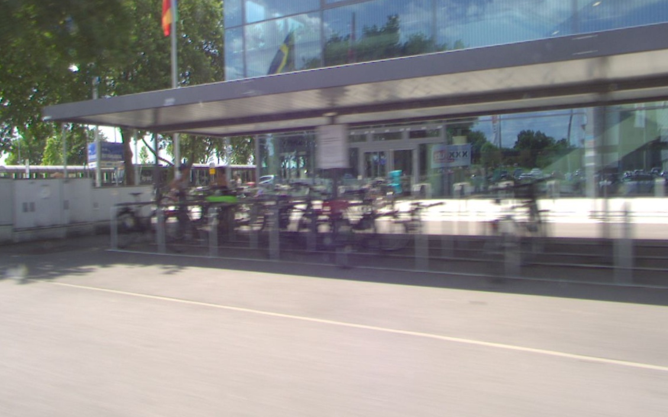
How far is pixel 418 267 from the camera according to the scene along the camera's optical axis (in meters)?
8.42

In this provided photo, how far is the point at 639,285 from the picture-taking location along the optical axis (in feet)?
22.8

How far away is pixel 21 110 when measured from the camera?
33548 mm

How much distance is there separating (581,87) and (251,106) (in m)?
4.97

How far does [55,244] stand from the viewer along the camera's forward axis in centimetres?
1186

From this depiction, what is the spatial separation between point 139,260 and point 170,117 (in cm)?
269

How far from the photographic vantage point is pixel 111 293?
693 cm

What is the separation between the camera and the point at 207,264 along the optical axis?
8943 millimetres

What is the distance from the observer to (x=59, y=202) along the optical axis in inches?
510

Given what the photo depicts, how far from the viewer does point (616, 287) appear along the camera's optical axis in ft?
22.4

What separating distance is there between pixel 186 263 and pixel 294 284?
2.50 meters

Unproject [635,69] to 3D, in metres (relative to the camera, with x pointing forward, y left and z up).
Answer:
(6.93, -3.52, 1.57)

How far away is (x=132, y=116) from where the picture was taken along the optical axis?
10.4m

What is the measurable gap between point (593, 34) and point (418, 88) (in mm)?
2511

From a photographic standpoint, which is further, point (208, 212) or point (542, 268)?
point (208, 212)

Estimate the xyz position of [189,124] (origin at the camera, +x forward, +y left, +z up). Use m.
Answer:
(11.51, 2.91, 1.62)

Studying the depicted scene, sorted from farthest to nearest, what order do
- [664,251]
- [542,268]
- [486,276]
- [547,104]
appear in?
[547,104], [664,251], [542,268], [486,276]

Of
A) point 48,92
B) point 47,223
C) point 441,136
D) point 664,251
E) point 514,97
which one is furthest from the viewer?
point 48,92

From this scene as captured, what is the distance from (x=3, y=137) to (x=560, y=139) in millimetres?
32435

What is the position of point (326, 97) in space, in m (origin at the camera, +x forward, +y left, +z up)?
(8.63, 0.11, 1.60)

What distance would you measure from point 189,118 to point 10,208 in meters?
4.51

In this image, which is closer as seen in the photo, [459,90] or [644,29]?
[644,29]

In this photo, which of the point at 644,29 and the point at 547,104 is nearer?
the point at 644,29
